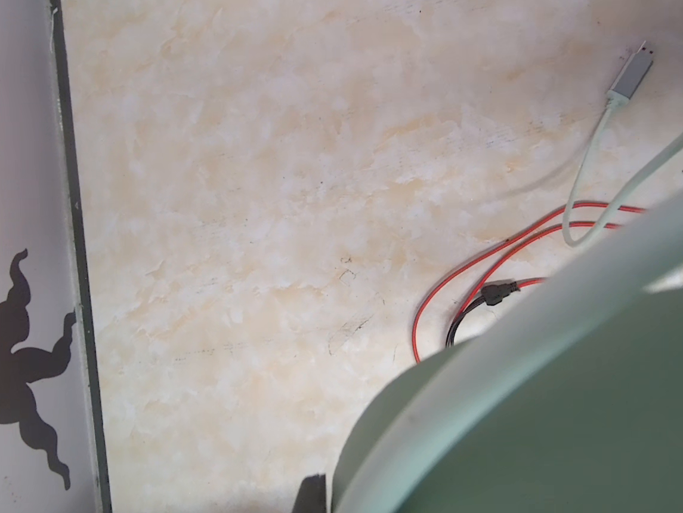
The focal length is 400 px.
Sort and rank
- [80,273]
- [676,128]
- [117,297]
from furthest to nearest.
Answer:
[80,273] → [117,297] → [676,128]

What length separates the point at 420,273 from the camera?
1.188 feet

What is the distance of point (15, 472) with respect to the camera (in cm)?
38.7

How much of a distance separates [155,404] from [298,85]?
336 millimetres

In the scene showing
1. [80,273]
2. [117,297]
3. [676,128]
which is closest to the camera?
[676,128]

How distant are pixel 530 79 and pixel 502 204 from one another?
4.12 inches

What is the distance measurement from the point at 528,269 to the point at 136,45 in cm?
46.0

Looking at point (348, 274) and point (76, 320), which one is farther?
point (76, 320)

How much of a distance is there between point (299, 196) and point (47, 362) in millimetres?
341

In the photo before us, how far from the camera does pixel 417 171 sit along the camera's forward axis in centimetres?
37.1

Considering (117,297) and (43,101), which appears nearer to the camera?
(117,297)

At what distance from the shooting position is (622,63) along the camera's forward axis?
0.34 metres

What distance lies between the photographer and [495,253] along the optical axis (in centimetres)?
35.1

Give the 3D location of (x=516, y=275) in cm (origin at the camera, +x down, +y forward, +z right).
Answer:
(1.5, 34.6, 14.9)

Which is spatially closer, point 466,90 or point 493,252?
point 493,252

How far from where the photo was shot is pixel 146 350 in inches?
16.18

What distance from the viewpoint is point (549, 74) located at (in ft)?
1.17

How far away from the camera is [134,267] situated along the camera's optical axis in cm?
42.2

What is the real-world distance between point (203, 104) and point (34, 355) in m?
0.32

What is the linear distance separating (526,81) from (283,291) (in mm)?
279

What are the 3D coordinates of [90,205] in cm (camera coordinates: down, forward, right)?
(-5.3, 44.0, -28.0)

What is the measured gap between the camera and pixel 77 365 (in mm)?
473

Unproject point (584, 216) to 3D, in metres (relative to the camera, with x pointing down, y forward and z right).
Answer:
(-0.030, 0.340, 0.202)
